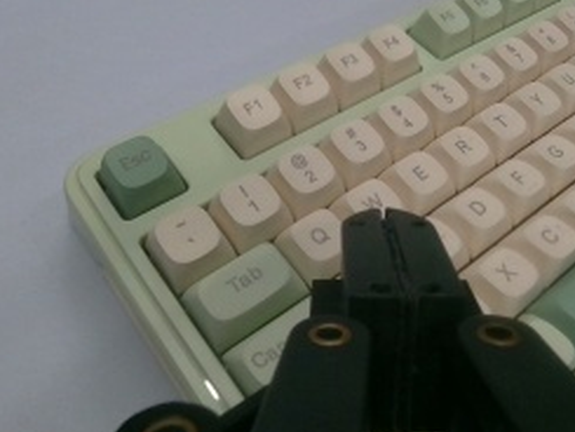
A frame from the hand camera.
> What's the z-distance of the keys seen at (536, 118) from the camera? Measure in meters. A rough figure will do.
0.16 m
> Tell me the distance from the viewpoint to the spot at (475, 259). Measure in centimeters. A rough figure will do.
14 cm
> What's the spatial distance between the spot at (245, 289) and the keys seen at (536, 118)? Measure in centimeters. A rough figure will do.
11 cm
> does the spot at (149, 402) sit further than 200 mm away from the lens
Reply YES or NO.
NO
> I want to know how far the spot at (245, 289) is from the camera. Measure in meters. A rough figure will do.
0.12 m
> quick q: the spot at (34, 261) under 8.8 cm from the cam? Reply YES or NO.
NO
